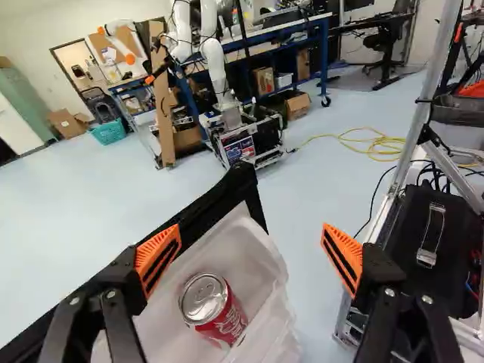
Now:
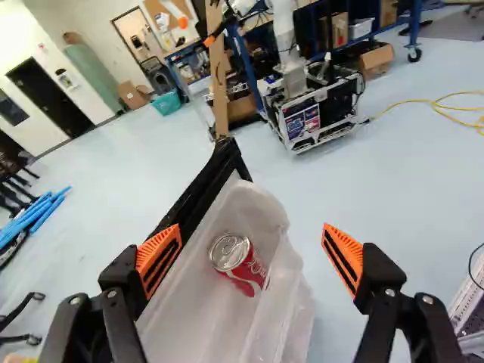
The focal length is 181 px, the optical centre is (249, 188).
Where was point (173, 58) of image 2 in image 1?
[119, 90]
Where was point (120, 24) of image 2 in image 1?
[61, 53]
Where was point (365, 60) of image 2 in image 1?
[290, 104]
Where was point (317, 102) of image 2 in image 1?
[250, 134]
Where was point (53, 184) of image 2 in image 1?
out of view
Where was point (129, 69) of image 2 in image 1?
[66, 98]
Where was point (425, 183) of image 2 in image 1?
[335, 196]
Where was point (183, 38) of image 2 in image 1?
[130, 72]
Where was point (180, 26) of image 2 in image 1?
[127, 61]
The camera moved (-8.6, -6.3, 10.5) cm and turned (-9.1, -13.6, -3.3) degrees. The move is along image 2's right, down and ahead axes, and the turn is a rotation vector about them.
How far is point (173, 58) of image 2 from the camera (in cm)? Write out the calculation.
Match in image 1: (119, 90)
Lens distortion: small
Corrected for the turn = (119, 90) rotated by (9.1, 13.6, 3.3) degrees = (173, 59)
Shift in y = 59 - 58 = 1 px, too small to triangulate
Depth by eye ≈ 364.2 cm
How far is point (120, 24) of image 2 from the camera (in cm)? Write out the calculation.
Match in image 1: (61, 53)
Lens distortion: too large to triangulate
Depth by eye ≈ 447.0 cm
